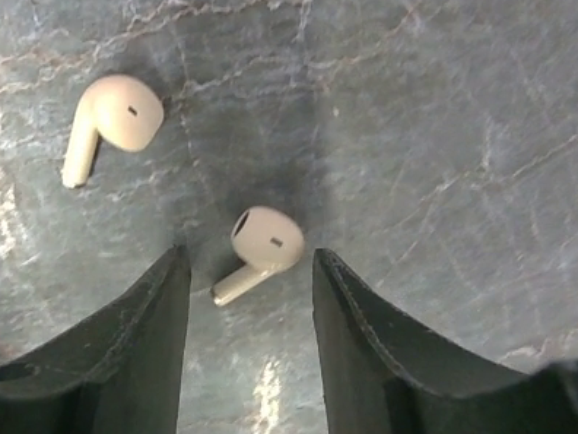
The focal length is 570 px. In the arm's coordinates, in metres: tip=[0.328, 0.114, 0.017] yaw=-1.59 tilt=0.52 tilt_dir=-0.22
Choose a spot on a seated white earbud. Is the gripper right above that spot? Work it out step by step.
Seated white earbud: pixel (266, 234)
Spot straight below the gripper: (251, 263)
Offset right in the image: about 0.004 m
Offset up in the image: about 0.008 m
Image right, in the arm's axes = (cos(yaw), sin(yaw)) = (cos(-1.59), sin(-1.59)) = (-0.019, -1.000)
Image up, in the arm's axes = (-sin(yaw), cos(yaw)) = (1.000, -0.019)
Move = offset right * image right + offset up * image up = 0.004 * (-0.019, -1.000) + 0.008 * (1.000, -0.019) = (0.008, -0.004) m
Goal = tip + move = (0.328, 0.114) + (0.008, -0.004) = (0.336, 0.110) m
Distance to move = sqrt(0.008^2 + (-0.004)^2) = 0.009 m
Lined up (within 0.02 m)? 0.009 < 0.02, so yes
